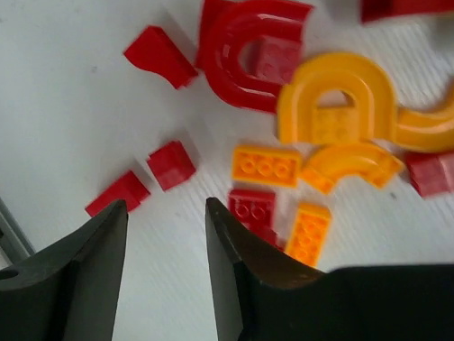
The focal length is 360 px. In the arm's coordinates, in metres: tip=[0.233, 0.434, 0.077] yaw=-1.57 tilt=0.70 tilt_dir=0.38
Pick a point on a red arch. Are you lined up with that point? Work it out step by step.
Red arch: pixel (258, 50)
Spot straight below the gripper: (191, 179)
Offset right in the image ≈ 0.033 m
Offset up in the image ≈ 0.063 m
Image right, in the arm's axes = (cos(yaw), sin(yaw)) = (cos(-1.57), sin(-1.57)) = (0.001, -1.000)
Image up, in the arm's axes = (-sin(yaw), cos(yaw)) = (1.000, 0.001)
Move = offset right · image right + offset up · image up = 0.033 · (0.001, -1.000) + 0.063 · (1.000, 0.001) = (0.063, -0.033) m
Goal = tip + move = (0.233, 0.434) + (0.063, -0.033) = (0.296, 0.401) m
Length of the move = √(0.063² + (-0.033)²) = 0.071 m
Lined up (within 0.02 m)? 0.071 ≥ 0.02, so no
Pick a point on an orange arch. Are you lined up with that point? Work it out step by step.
Orange arch: pixel (336, 104)
Spot straight below the gripper: (191, 179)
Offset right in the image ≈ 0.067 m
Offset up in the image ≈ 0.039 m
Image right, in the arm's axes = (cos(yaw), sin(yaw)) = (cos(-1.57), sin(-1.57)) = (0.001, -1.000)
Image up, in the arm's axes = (-sin(yaw), cos(yaw)) = (1.000, 0.001)
Move = offset right · image right + offset up · image up = 0.067 · (0.001, -1.000) + 0.039 · (1.000, 0.001) = (0.039, -0.067) m
Goal = tip + move = (0.233, 0.434) + (0.039, -0.067) = (0.272, 0.367) m
Length of the move = √(0.039² + (-0.067)²) = 0.078 m
Lined up (within 0.02 m)? 0.078 ≥ 0.02, so no
